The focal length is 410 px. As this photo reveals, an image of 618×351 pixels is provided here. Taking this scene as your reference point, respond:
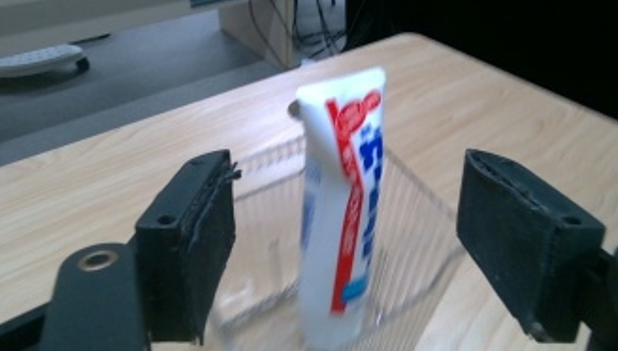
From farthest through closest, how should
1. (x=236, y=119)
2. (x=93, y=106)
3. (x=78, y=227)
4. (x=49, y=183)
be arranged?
(x=93, y=106), (x=236, y=119), (x=49, y=183), (x=78, y=227)

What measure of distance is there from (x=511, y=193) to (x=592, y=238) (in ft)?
0.052

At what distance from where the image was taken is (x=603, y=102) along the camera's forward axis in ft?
2.859

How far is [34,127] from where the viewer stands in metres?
1.430

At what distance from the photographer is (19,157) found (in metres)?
1.308

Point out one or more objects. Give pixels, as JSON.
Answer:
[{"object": "clear glass cup", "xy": [402, 329]}, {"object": "white toothpaste tube", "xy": [338, 214]}]

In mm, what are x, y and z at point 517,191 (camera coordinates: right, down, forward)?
(40, 3, 80)

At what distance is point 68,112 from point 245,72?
2.306 feet

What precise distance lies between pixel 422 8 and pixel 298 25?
2.678 ft

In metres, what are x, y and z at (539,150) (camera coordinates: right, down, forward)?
(0.221, -0.025, 0.391)

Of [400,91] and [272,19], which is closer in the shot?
[400,91]

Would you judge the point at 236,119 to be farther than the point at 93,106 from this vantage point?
No

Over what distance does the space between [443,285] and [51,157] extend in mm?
356

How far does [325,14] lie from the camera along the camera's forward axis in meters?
1.982

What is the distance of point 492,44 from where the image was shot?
1043mm

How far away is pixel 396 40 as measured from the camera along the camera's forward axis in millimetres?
574

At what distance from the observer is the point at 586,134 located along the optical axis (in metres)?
0.411

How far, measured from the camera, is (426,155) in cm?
38.2
